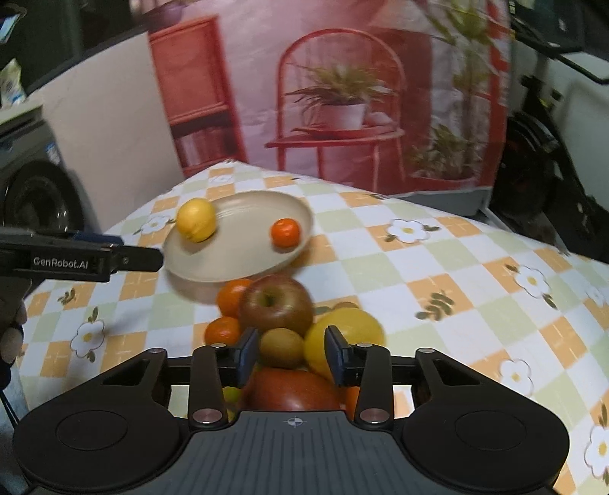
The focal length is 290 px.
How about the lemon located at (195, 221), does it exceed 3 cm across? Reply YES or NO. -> YES
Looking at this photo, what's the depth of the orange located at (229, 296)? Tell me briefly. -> The depth is 25.5 cm.
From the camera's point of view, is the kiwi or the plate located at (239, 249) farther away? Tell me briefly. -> Farther: the plate
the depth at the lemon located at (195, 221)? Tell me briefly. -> 34.7 cm, roughly.
